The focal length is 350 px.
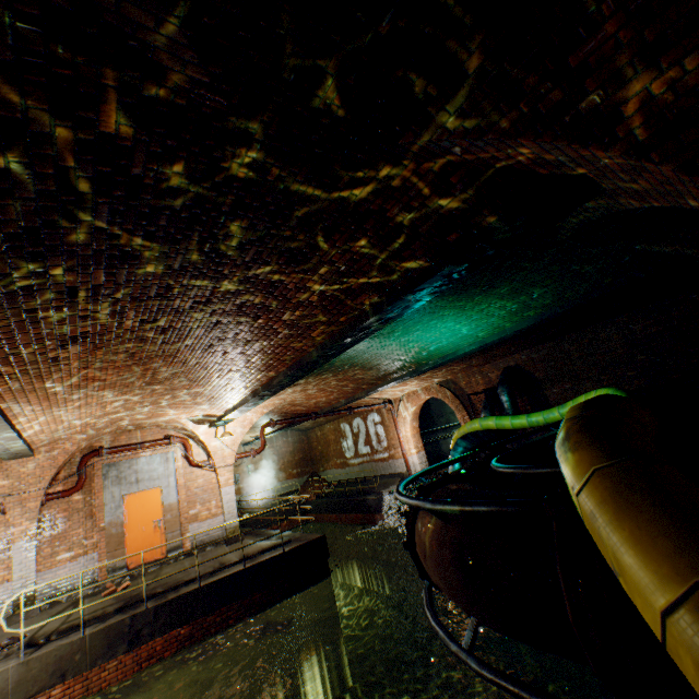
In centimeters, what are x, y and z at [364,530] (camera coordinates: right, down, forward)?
(74, 911, 1761)

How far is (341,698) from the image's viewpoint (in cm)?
1022

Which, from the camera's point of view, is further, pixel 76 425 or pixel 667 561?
pixel 76 425

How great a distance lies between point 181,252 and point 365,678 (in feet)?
47.9

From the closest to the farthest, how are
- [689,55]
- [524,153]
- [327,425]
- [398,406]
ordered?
[689,55], [524,153], [398,406], [327,425]

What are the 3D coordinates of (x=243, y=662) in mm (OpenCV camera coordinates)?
(-2849, 8373, 9352)

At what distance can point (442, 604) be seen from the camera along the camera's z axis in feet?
46.2

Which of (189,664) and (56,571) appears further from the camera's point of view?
(56,571)

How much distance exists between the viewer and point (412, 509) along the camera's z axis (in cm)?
369

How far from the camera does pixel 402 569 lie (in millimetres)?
15555

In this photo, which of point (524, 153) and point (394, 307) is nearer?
point (524, 153)

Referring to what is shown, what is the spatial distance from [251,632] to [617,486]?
38.5 feet

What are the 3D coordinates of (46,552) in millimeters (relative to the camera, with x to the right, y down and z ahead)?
(-8292, 5543, 9562)

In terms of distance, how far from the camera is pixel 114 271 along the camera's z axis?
341cm

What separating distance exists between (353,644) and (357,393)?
1048cm

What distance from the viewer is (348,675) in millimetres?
10727

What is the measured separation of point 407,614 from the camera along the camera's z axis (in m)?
14.7

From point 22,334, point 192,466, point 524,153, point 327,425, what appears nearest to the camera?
point 524,153

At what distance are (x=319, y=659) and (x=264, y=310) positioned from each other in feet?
36.6

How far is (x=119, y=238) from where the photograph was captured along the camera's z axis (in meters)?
3.01

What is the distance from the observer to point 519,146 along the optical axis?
2.65 m

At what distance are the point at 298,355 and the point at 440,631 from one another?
4.78 meters

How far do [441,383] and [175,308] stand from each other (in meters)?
13.7
